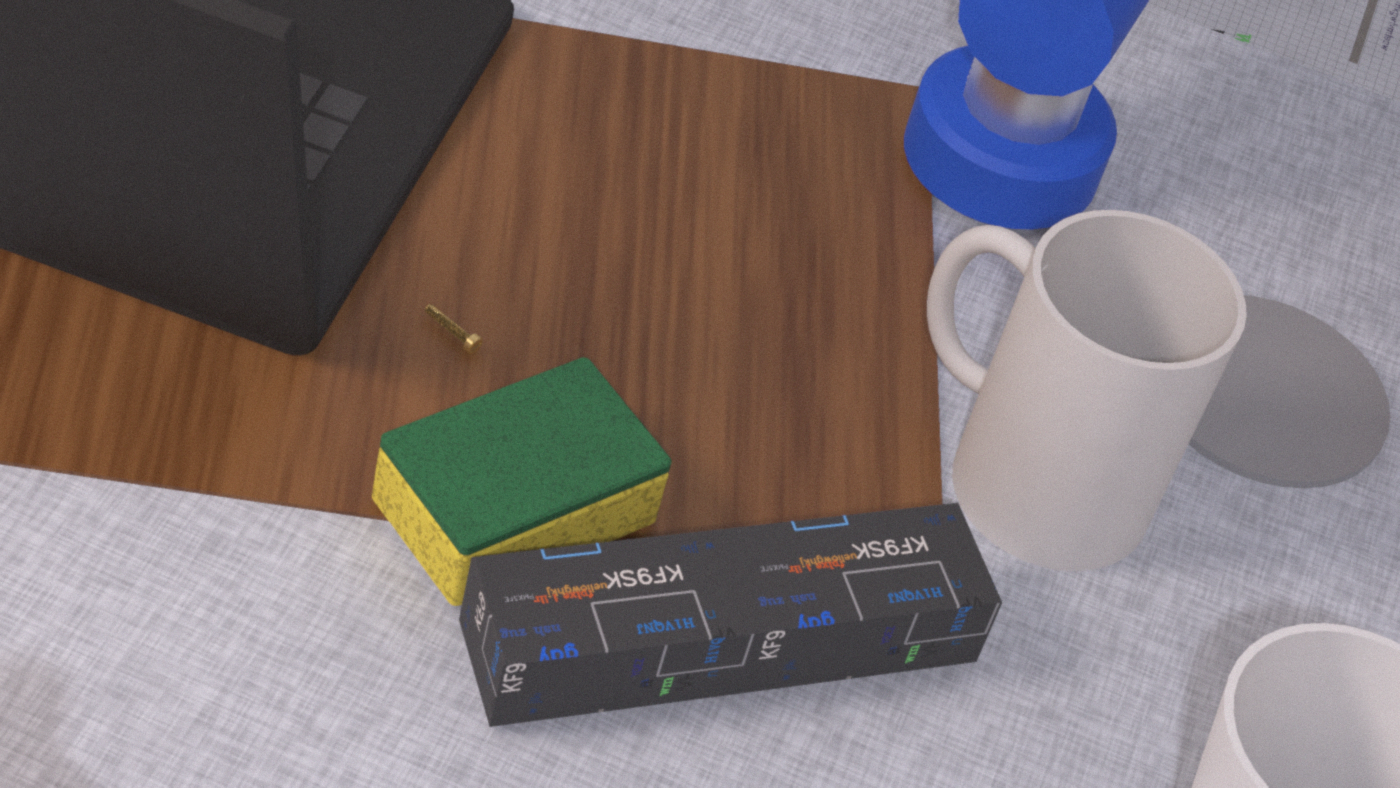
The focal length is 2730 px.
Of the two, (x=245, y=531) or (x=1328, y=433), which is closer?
(x=245, y=531)

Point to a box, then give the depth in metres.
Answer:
(724, 612), 0.911 metres

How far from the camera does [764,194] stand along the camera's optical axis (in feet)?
3.630

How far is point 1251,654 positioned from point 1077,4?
0.296m

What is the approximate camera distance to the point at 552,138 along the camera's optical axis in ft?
3.626

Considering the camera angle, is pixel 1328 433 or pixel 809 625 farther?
pixel 1328 433

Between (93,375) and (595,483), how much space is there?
18.8 centimetres

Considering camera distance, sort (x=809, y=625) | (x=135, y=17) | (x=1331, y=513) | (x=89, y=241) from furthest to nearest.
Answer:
(x=1331, y=513)
(x=89, y=241)
(x=809, y=625)
(x=135, y=17)

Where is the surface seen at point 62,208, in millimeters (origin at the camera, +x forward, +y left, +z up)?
(962, 224, 65)

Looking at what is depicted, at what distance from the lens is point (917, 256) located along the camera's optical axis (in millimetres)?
1099

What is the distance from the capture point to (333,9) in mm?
1115

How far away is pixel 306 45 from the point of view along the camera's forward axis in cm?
109.7

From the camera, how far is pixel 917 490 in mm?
1013

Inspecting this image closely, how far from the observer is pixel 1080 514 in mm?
980

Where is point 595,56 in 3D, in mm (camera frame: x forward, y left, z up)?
(1144, 44, 141)

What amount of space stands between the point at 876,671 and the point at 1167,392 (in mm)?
139

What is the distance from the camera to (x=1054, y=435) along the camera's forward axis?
3.141 ft

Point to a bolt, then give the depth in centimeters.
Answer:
[458, 332], 101.7 centimeters

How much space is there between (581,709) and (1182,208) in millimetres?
388
